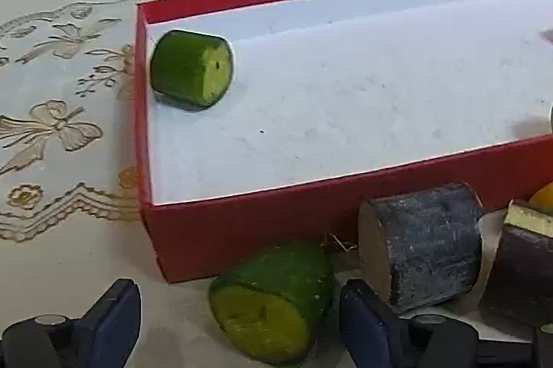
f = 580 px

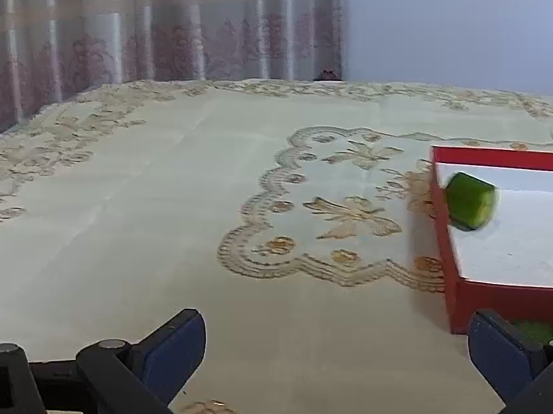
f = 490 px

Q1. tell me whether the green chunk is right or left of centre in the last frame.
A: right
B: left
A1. A

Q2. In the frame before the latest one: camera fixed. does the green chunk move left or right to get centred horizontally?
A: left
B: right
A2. B

